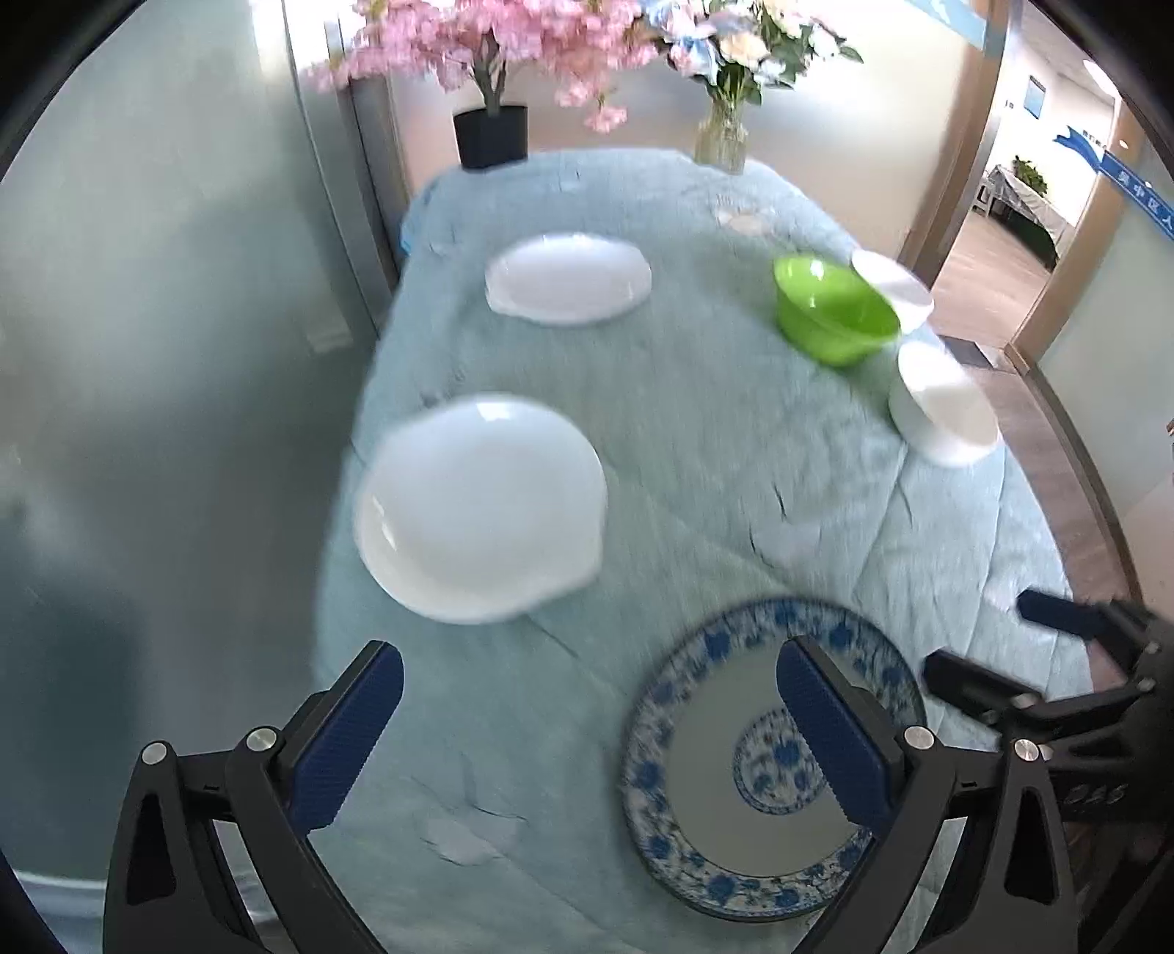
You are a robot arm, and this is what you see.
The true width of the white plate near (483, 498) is 15.4 centimetres.
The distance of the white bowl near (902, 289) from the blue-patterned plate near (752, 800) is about 48.7 centimetres.
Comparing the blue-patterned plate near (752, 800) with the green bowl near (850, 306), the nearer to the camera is the blue-patterned plate.
